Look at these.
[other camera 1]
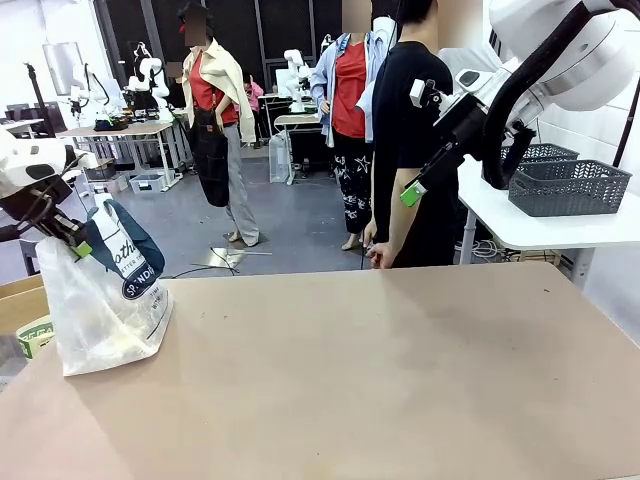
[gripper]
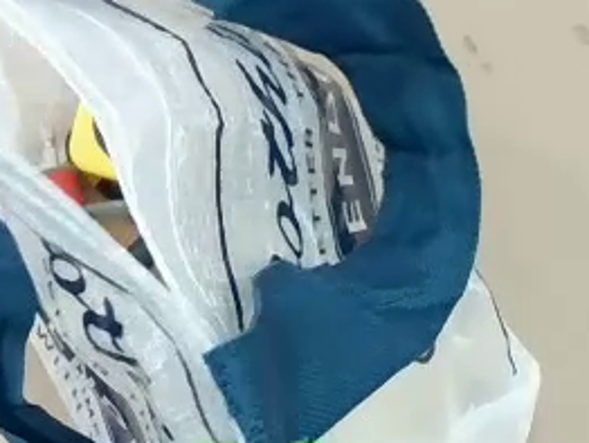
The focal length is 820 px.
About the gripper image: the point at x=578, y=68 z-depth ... 39.4 centimetres
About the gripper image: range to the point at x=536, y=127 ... 39.3 centimetres
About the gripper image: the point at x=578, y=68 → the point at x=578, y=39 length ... 1.6 centimetres
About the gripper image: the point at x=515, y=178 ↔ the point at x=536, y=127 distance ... 2.9 centimetres
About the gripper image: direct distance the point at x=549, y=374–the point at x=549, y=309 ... 3.2 centimetres
